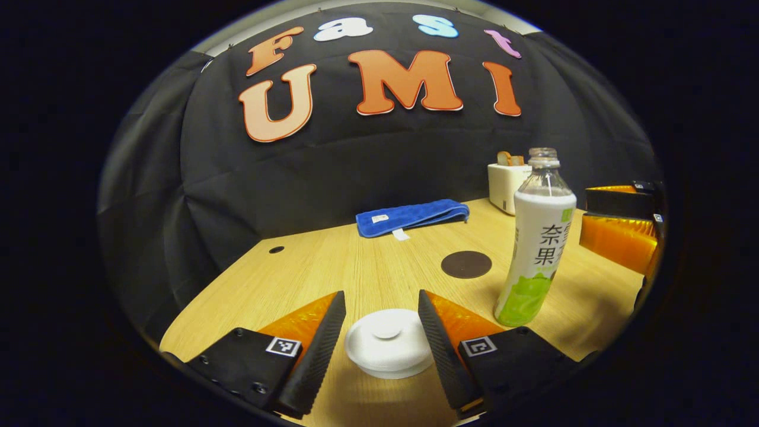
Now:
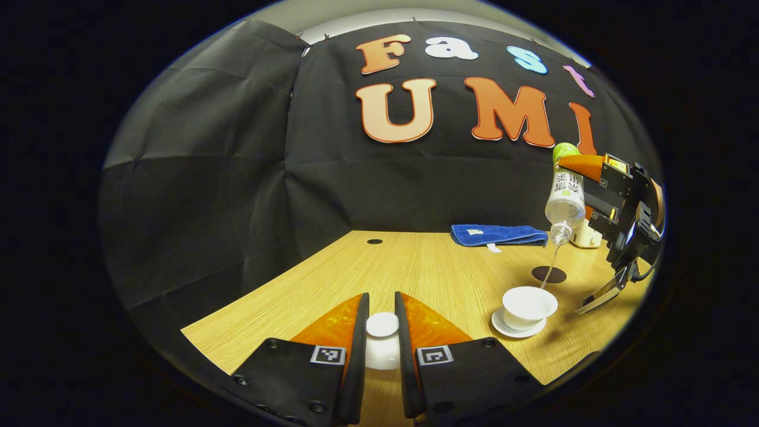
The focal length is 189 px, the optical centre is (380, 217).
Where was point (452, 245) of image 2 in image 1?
[354, 239]
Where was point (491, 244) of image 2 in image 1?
[397, 230]
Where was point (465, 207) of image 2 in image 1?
[364, 194]
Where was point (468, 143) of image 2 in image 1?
[355, 122]
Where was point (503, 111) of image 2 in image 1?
[393, 80]
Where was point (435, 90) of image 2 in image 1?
[315, 74]
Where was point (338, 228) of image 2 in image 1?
[247, 241]
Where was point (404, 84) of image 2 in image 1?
[283, 76]
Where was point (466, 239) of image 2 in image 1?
[369, 230]
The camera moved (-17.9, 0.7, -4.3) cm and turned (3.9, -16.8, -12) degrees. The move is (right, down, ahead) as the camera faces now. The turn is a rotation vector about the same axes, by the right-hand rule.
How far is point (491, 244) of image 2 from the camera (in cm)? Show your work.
In image 1: (397, 230)
Lens distortion: too large to triangulate
Depth ≈ 56.8 cm
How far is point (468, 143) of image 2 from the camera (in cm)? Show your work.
In image 1: (355, 122)
Lens distortion: too large to triangulate
Depth ≈ 59.6 cm
